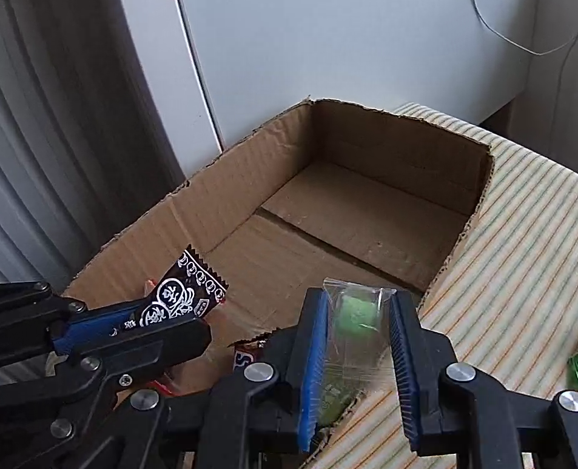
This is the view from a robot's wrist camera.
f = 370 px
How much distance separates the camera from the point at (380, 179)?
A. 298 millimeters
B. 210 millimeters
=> A. 298 millimeters
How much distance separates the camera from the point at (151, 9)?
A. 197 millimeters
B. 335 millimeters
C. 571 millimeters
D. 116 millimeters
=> A. 197 millimeters
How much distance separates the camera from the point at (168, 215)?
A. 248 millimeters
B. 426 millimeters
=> A. 248 millimeters
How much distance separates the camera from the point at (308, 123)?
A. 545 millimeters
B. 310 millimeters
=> B. 310 millimeters
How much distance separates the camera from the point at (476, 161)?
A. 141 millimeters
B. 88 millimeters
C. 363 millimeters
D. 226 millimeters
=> D. 226 millimeters
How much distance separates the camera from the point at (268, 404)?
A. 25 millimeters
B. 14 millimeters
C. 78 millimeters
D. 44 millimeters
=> C. 78 millimeters
